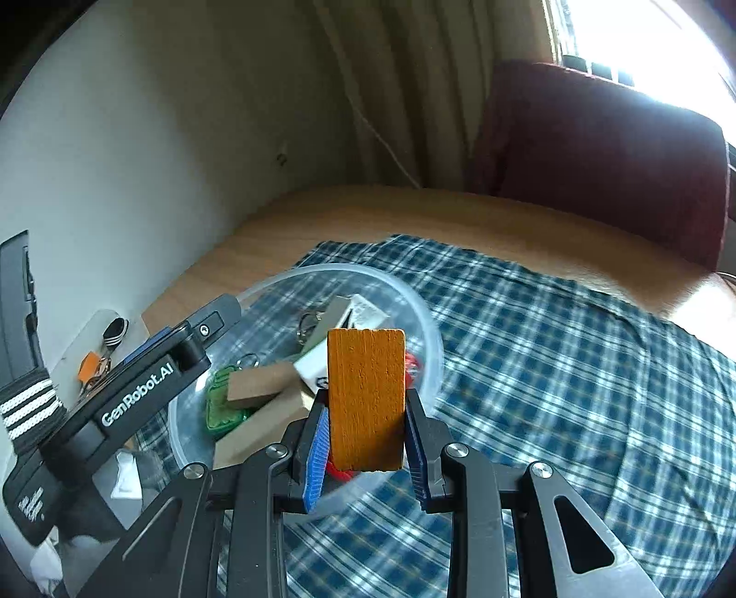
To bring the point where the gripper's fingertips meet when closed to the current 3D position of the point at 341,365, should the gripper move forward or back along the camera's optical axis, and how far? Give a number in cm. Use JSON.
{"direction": "back", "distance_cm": 2.4}

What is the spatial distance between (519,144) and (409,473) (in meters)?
0.50

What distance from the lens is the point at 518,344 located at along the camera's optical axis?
19.9cm

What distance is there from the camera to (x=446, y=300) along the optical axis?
0.25m

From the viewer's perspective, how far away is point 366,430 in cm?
10.4

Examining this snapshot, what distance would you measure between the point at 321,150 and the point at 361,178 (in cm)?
14.2

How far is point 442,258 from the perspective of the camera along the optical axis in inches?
11.51

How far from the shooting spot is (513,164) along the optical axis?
396 millimetres

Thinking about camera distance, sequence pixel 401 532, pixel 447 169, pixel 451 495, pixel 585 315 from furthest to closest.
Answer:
pixel 447 169, pixel 585 315, pixel 401 532, pixel 451 495

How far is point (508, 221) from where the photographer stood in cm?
32.1

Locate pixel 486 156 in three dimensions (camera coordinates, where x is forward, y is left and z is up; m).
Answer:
(0.422, -0.213, 0.304)

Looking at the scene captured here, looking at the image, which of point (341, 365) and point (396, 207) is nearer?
point (341, 365)

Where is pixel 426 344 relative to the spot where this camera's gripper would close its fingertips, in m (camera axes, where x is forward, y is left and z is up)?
(0.048, -0.035, 0.023)

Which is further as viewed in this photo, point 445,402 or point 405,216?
point 405,216

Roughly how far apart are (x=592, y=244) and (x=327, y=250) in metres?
0.34

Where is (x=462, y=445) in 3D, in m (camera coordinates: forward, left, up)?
(0.080, -0.029, -0.039)

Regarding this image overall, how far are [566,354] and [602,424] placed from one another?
6.4cm

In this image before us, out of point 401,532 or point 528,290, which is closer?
point 401,532

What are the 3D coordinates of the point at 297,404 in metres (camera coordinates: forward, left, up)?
(0.170, 0.045, -0.052)

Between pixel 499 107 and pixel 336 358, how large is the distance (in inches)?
19.72

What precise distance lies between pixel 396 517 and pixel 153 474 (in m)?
0.22

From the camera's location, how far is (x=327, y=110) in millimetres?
555

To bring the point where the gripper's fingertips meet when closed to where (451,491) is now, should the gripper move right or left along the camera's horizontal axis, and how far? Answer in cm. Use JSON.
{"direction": "right", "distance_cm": 2.1}

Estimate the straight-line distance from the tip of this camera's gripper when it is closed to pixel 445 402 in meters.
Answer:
0.08

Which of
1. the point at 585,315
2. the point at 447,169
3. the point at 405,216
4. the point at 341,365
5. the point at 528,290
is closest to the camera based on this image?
the point at 341,365

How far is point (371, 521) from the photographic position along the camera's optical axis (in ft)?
0.46

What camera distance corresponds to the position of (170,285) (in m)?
0.45
